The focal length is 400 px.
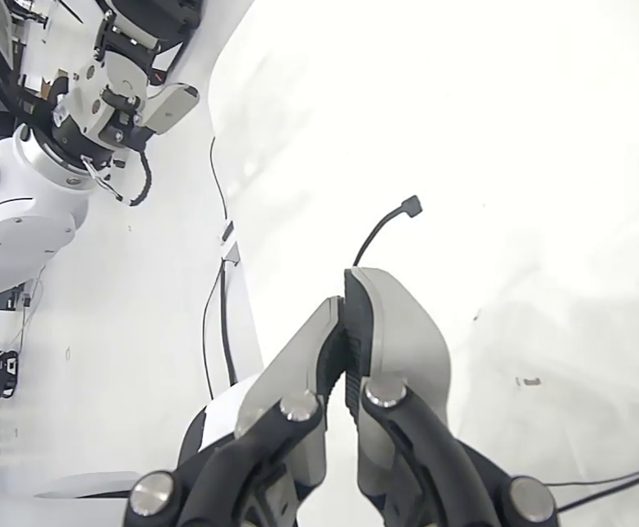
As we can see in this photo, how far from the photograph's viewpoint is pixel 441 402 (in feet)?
0.303

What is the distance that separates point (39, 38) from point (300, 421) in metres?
5.874

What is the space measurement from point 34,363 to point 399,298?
471.0 cm

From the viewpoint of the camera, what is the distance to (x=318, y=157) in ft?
1.093

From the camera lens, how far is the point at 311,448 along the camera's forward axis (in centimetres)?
8.0

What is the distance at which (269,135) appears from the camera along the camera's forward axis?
0.388 meters

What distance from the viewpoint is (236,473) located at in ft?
0.228

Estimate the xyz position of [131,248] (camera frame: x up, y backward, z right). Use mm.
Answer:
(104, -2437, -1121)

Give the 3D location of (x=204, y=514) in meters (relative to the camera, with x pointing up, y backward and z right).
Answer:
(-0.041, -0.062, -0.018)

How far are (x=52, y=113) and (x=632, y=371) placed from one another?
0.448 meters

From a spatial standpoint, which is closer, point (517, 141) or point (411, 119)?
point (517, 141)

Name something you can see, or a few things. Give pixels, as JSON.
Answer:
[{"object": "thin black zip tie", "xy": [412, 207]}]

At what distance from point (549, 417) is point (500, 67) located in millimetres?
196

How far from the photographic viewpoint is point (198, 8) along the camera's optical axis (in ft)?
7.835

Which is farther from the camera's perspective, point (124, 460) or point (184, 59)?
point (184, 59)

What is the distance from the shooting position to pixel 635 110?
7.08 inches

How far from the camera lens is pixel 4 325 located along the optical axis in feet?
14.229

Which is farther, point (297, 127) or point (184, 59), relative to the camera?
point (184, 59)
